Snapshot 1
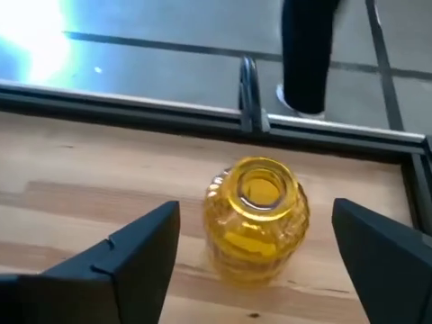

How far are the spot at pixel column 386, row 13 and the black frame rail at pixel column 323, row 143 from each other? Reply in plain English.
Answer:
Measured point to point, the spot at pixel column 386, row 13 and the black frame rail at pixel column 323, row 143 are 238.3cm apart.
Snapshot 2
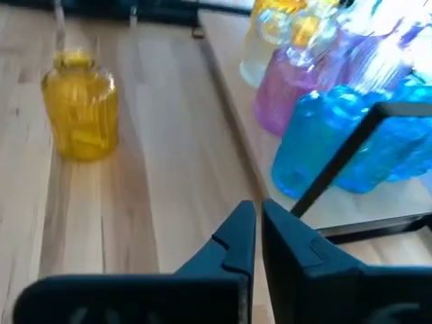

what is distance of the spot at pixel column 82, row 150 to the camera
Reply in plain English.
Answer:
In camera coordinates, the spot at pixel column 82, row 150 has a depth of 28.9cm.
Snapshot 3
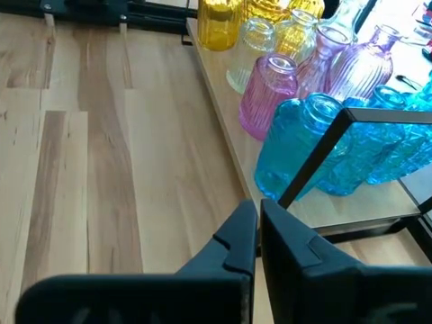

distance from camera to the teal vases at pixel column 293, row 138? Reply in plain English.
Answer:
The teal vases at pixel column 293, row 138 have a depth from the camera of 23.3cm.
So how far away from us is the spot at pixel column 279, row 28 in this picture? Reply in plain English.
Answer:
From the viewpoint of this photo, the spot at pixel column 279, row 28 is 36.4cm away.
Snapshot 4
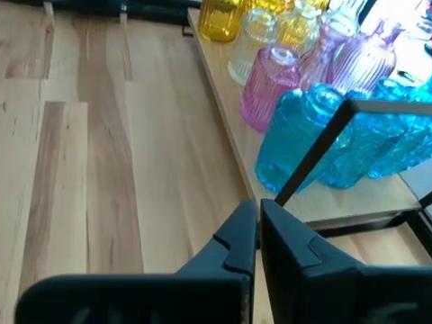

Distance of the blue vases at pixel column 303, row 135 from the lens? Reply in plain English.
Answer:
The photo places the blue vases at pixel column 303, row 135 at a depth of 22.6cm.
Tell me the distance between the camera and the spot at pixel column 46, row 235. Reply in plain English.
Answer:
The z-distance from the camera to the spot at pixel column 46, row 235 is 24.7cm.
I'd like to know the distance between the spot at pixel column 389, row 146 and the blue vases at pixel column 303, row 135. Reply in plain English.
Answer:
The distance from the spot at pixel column 389, row 146 to the blue vases at pixel column 303, row 135 is 9.7cm.
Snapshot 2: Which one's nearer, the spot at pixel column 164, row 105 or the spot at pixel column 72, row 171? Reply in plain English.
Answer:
Depth-wise, of the spot at pixel column 164, row 105 and the spot at pixel column 72, row 171, the nearer is the spot at pixel column 72, row 171.
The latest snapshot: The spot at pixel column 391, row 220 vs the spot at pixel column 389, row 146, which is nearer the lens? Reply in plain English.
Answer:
Measured from the camera, the closer of the spot at pixel column 391, row 220 and the spot at pixel column 389, row 146 is the spot at pixel column 389, row 146.
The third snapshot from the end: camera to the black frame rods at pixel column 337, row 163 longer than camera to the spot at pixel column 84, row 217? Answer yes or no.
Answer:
no
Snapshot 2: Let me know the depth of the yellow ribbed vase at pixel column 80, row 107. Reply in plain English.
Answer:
Seen from the camera, the yellow ribbed vase at pixel column 80, row 107 lies at a depth of 25.4cm.
